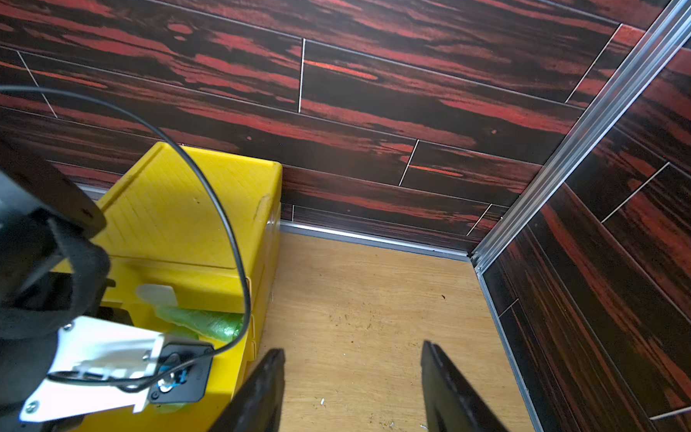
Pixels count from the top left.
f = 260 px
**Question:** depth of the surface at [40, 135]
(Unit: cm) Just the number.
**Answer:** 52.5

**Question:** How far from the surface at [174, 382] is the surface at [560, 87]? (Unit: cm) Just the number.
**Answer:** 61.9

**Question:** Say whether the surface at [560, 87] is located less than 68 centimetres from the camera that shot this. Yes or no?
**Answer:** Yes

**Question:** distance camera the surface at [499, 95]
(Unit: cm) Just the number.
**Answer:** 44.0

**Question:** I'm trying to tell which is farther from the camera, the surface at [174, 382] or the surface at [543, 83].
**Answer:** surface at [543, 83]

